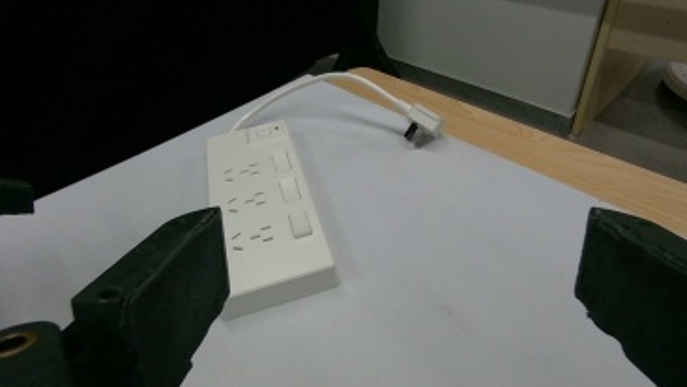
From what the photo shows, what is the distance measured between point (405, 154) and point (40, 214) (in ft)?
1.192

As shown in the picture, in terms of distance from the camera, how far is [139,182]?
16.94 inches

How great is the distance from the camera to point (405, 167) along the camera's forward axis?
39.7 centimetres

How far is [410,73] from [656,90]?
953 mm

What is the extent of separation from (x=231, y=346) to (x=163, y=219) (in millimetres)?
161

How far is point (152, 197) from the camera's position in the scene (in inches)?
16.13

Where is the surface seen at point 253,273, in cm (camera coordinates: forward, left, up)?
(28.9, 6.3, -5.7)

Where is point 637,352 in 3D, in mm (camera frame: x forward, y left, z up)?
(76, -58, -31)

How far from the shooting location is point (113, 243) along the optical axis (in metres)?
0.366

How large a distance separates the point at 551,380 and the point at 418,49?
1523mm

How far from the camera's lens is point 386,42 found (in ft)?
5.475

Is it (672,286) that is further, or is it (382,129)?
(382,129)

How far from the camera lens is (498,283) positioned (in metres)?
0.285

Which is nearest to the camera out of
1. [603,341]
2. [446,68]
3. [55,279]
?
[603,341]

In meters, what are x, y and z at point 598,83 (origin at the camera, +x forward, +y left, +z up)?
(1.278, -0.828, 0.360)

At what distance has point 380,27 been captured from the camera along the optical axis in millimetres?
1649

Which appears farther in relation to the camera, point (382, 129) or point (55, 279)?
point (382, 129)

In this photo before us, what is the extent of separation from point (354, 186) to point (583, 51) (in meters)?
1.185

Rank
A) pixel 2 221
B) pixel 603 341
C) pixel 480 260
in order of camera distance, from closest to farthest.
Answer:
pixel 603 341
pixel 480 260
pixel 2 221

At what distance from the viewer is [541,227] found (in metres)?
0.319

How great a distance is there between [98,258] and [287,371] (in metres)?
0.205

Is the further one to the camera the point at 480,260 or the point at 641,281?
the point at 480,260

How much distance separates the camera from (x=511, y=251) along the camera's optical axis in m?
0.305
